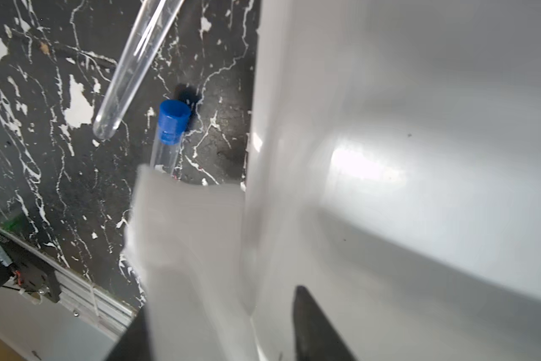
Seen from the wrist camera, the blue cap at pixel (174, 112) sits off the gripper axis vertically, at 3.3 cm up.
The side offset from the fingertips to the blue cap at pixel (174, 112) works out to 3.1 cm to the left.
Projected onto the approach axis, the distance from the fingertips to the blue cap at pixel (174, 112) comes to 7.6 cm.
